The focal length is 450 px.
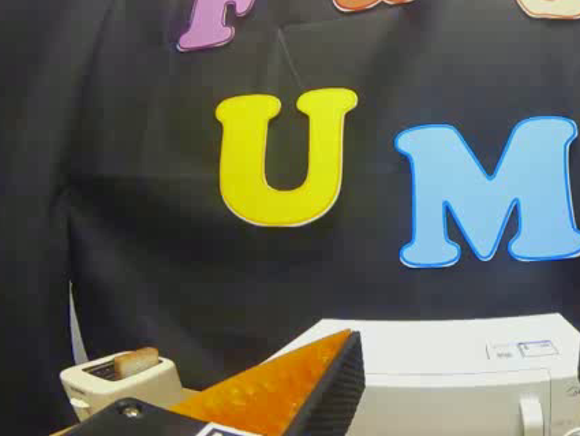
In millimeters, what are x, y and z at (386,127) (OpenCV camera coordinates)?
(185, -201, 840)

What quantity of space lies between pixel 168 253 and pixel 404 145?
578mm

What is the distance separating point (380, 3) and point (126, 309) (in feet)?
3.246

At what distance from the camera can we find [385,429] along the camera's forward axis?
17.56 inches

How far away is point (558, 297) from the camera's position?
2.300 ft

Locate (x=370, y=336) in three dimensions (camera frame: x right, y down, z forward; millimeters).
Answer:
(102, 193, 610)

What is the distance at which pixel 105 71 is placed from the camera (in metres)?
1.078

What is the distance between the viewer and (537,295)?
2.357 ft

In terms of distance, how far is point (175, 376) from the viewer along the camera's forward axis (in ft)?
2.412

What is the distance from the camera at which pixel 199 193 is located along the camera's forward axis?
968 mm

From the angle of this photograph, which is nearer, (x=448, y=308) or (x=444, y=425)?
(x=444, y=425)

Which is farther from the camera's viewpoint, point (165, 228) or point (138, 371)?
point (165, 228)

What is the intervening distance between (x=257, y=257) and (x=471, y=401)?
0.578 meters

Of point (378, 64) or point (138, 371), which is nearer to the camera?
point (138, 371)

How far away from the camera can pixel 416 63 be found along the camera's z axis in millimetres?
823

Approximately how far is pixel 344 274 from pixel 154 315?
46.7 centimetres

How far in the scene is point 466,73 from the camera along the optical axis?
0.776 m

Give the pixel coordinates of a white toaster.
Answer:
(120,384)

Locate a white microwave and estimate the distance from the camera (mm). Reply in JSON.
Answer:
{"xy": [464, 428], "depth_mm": 410}
